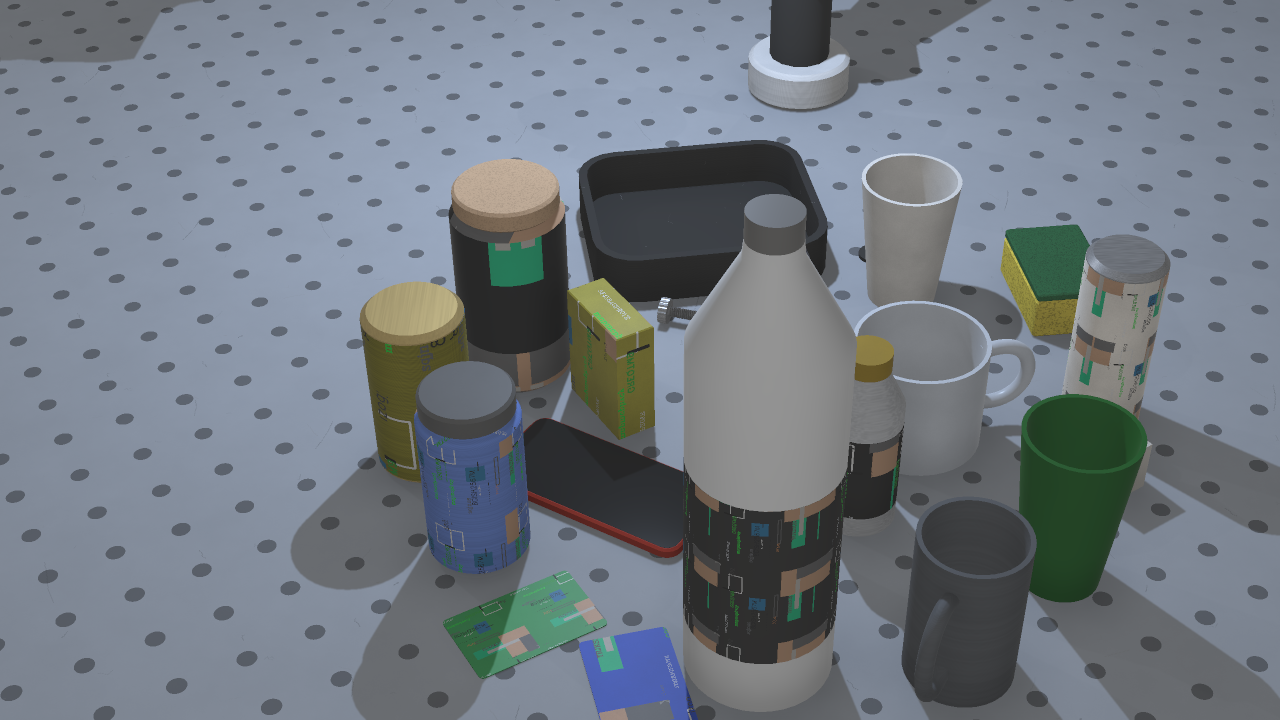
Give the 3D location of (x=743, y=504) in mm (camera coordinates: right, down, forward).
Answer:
(53, 75, 902)

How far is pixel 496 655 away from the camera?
3.387ft

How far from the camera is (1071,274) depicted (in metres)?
1.27

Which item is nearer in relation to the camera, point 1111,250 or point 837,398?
point 837,398

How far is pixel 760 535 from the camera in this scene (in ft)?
2.99

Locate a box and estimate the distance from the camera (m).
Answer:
[611,358], 1.150 m

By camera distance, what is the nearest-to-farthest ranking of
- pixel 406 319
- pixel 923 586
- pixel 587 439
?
pixel 923 586, pixel 406 319, pixel 587 439

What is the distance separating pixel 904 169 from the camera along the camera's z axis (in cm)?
128.7

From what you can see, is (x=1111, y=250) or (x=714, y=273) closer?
(x=1111, y=250)

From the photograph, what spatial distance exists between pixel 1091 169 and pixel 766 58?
29.8 cm

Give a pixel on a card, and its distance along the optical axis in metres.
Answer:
(524, 624), 1.052 metres

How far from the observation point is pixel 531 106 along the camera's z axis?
1549mm

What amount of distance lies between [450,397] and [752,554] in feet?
0.71

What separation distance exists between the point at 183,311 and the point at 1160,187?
78.5cm

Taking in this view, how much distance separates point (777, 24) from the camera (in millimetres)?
1515

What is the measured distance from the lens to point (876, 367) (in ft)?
3.41

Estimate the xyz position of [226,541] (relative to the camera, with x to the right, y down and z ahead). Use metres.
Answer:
(-0.264, 0.116, 1.114)

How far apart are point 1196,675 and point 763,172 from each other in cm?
58.3

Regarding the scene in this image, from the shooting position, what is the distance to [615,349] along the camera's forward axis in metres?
1.14
